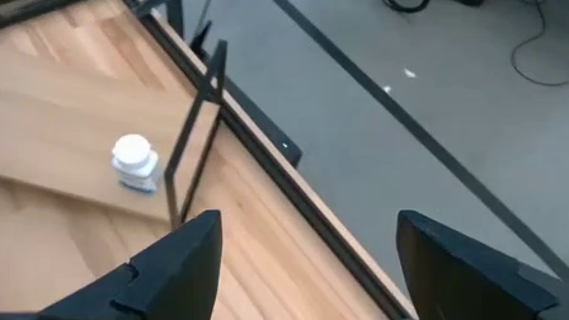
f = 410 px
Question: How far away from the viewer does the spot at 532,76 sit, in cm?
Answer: 216 cm

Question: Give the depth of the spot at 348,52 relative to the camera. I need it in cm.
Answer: 202 cm

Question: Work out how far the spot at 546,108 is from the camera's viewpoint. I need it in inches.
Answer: 81 in

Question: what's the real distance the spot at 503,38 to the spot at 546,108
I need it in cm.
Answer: 47 cm

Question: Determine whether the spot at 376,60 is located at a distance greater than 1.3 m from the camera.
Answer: yes

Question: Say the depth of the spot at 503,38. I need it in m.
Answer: 2.28 m

